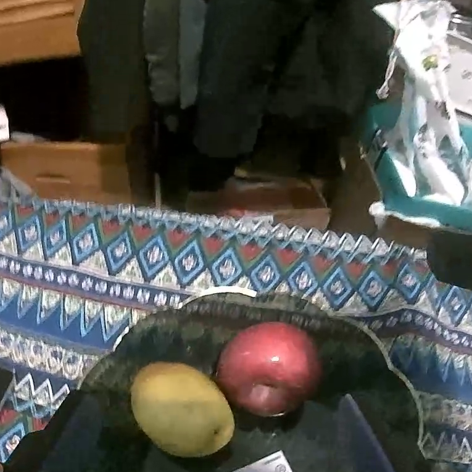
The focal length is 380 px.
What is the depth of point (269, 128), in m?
0.624
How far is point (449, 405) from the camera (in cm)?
27.0
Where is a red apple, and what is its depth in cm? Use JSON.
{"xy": [267, 374], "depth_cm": 25.4}
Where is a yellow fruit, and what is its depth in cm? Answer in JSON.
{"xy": [181, 410], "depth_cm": 23.4}
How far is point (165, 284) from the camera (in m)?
0.355
